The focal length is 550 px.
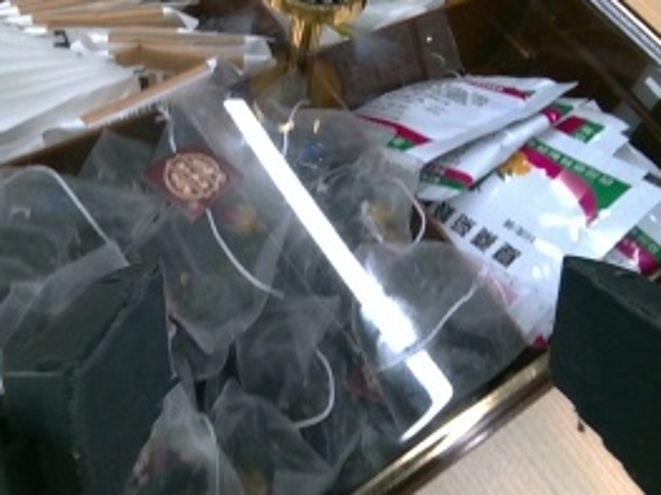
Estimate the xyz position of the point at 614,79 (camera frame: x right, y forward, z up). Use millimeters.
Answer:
(116, 227, 69)

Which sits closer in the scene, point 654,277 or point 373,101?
point 654,277

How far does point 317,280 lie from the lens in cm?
14.5

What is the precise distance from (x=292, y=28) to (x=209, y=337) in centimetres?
10.6

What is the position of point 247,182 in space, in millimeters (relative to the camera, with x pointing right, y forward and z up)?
(-23, 151, 18)

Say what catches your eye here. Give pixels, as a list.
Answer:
- clear pyramid tea bags [287, 262]

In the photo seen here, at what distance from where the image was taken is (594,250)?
17.4 centimetres

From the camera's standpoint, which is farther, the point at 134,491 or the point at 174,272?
the point at 174,272

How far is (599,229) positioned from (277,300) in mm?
108

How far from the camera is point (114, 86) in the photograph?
16.4 centimetres

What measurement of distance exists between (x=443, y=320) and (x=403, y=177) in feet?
0.149

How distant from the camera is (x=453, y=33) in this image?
0.228 meters

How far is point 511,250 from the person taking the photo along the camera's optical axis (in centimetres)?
17.7

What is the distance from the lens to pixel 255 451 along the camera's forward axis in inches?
4.94

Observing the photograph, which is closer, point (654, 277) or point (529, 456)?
point (654, 277)

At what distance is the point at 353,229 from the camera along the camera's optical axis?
154 mm

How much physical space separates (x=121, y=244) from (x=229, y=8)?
10.9 cm

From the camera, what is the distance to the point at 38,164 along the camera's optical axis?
15.0 centimetres
